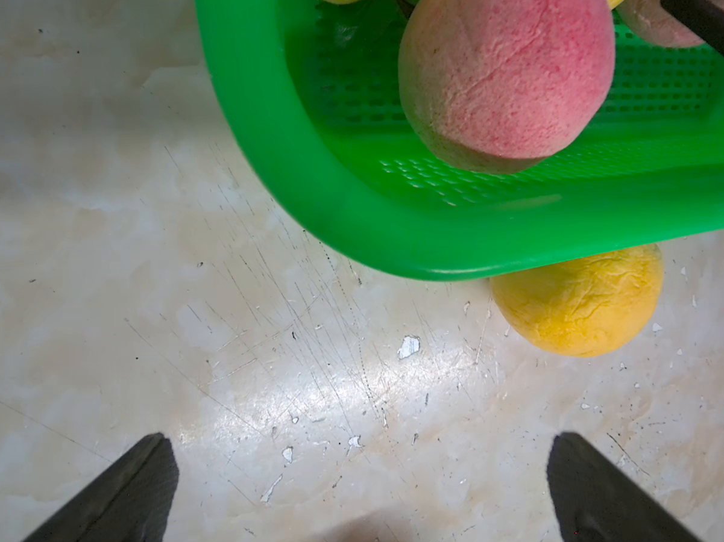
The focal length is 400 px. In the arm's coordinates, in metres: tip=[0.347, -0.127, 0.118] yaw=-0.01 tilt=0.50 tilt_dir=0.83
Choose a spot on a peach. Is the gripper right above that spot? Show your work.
Peach: at (506, 45)
Where the gripper would land: (280, 322)
Error right in the picture ≈ 0.051 m
Error up in the picture ≈ 0.098 m
Picture right, in the arm's axes = (cos(yaw), sin(yaw)) = (cos(-0.01), sin(-0.01)) = (1.000, -0.010)
Picture up, in the arm's axes = (-sin(yaw), cos(yaw)) = (0.010, 1.000)
Move = error right × picture right + error up × picture up = 0.051 × (1.000, -0.010) + 0.098 × (0.010, 1.000) = (0.052, 0.097) m
New position = tip + move = (0.347, -0.127) + (0.052, 0.097) = (0.399, -0.030) m
Length of the move = √(0.052² + 0.097²) = 0.110 m
Lined up (within 0.02 m)? 0.110 ≥ 0.02, so no
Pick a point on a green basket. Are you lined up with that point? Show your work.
Green basket: at (478, 226)
Where the gripper would land: (280, 322)
Error right in the picture ≈ 0.039 m
Error up in the picture ≈ 0.049 m
Picture right, in the arm's axes = (cos(yaw), sin(yaw)) = (cos(-0.01), sin(-0.01)) = (1.000, -0.010)
Picture up, in the arm's axes = (-sin(yaw), cos(yaw)) = (0.010, 1.000)
Move = error right × picture right + error up × picture up = 0.039 × (1.000, -0.010) + 0.049 × (0.010, 1.000) = (0.039, 0.049) m
New position = tip + move = (0.347, -0.127) + (0.039, 0.049) = (0.386, -0.078) m
Length of the move = √(0.039² + 0.049²) = 0.063 m
Lined up (within 0.02 m)? 0.063 ≥ 0.02, so no
